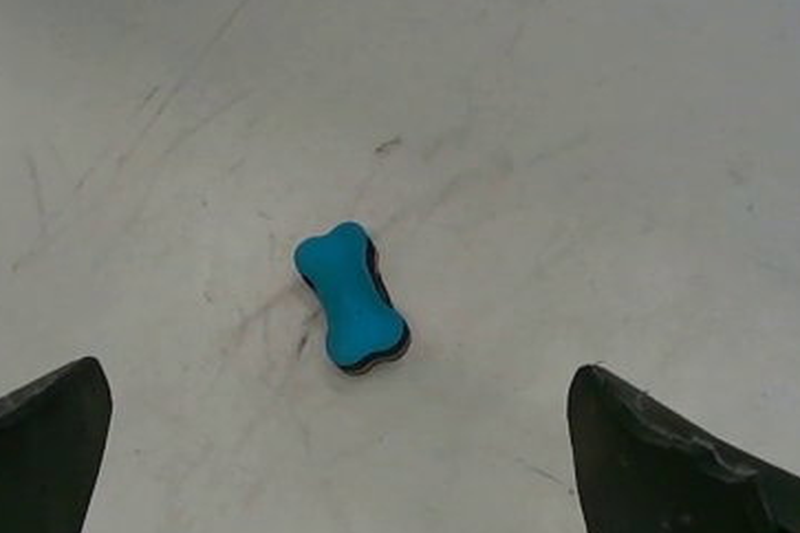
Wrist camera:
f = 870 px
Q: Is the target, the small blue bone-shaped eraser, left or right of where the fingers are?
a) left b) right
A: a
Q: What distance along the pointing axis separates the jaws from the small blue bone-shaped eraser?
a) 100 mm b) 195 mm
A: b
